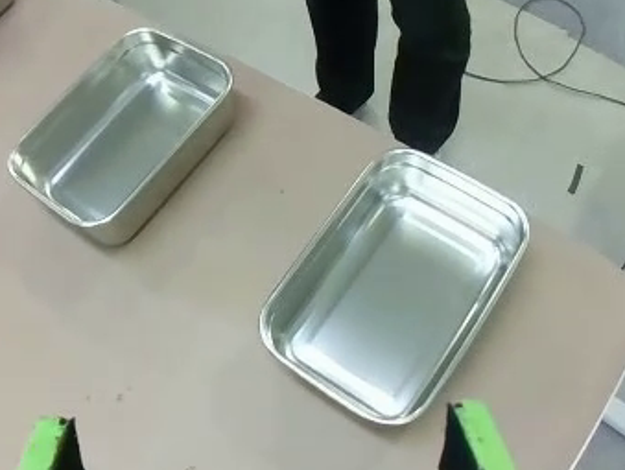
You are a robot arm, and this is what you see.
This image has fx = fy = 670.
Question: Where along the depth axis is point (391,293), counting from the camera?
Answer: 48.8 centimetres

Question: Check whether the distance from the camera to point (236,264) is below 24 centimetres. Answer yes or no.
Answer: No

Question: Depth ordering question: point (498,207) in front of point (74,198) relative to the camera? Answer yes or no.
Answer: Yes

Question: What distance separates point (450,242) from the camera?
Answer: 50.4 centimetres

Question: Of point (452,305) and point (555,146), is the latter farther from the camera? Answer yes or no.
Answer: Yes

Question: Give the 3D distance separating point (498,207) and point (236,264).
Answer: 20.2 centimetres

